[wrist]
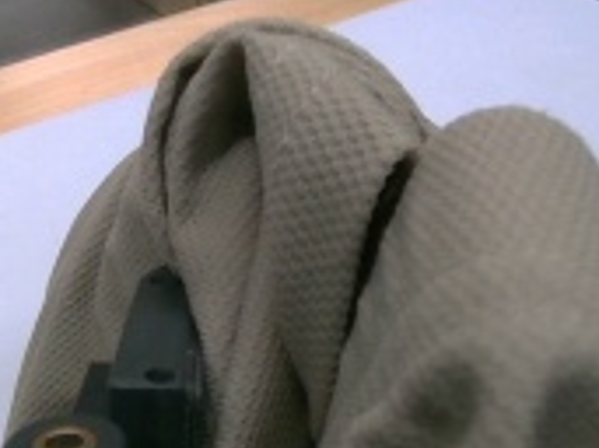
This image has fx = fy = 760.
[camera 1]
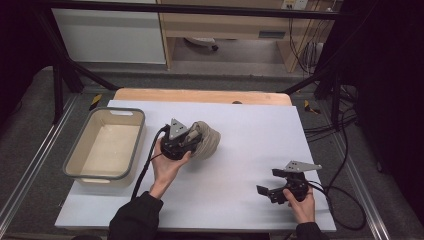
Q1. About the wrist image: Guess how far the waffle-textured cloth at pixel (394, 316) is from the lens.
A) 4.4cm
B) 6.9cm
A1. B

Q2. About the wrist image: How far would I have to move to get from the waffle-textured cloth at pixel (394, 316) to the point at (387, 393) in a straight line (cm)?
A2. 0.8cm

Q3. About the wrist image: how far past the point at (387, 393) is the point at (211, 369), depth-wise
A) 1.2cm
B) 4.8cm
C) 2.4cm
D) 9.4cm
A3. C

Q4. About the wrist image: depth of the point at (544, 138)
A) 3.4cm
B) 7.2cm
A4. B

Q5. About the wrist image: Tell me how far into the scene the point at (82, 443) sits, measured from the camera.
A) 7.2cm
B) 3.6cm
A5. A

